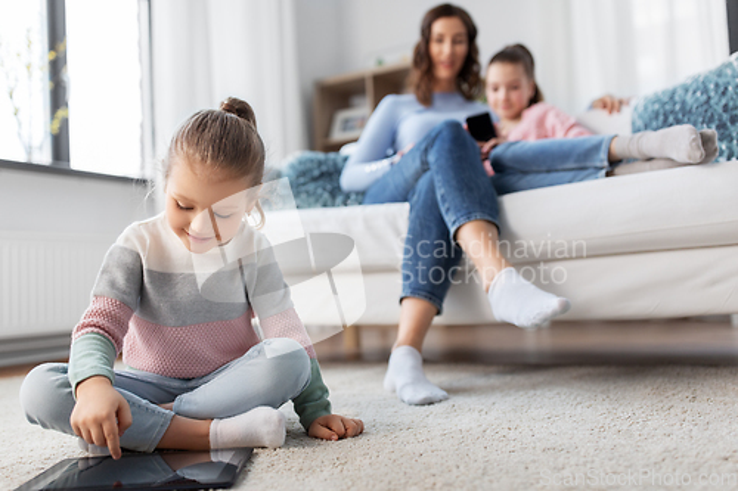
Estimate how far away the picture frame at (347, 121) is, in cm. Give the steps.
Endpoints: (332, 118), (368, 118)
True span: about 19.6 cm
Span in pixels = 368 - 332 = 36 px
Focal length: about 560 px
Distance = focal length * true span / span in pixels = 560 * 19.6 / 36 = 304.9 cm
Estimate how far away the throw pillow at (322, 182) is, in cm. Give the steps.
Endpoints: (292, 193), (363, 193)
True span: about 20.9 cm
Span in pixels = 363 - 292 = 71 px
Distance = focal length * true span / span in pixels = 560 * 20.9 / 71 = 164.8 cm
